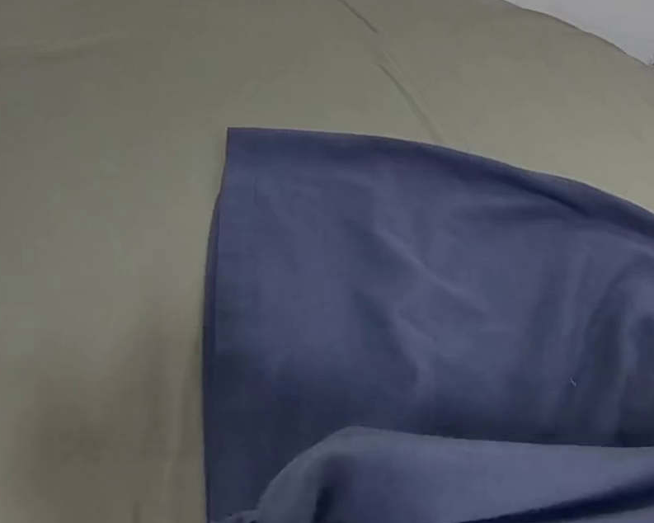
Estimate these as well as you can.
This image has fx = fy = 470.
Need depth of the spot at pixel (203, 501) from the camera. Use mm.
Answer: 158 mm
Which lies at a shorter distance from the camera: the spot at pixel (482, 156) or the spot at pixel (92, 351)?
Answer: The spot at pixel (92, 351)
distance from camera to the spot at pixel (20, 59)? Use mm.
Answer: 337 mm
Give me the range from the camera to the spot at pixel (78, 459). Use mm.
Answer: 156 mm
Does the spot at pixel (495, 72) appear deeper in the image than the spot at pixel (77, 289)? True or false?
Answer: True
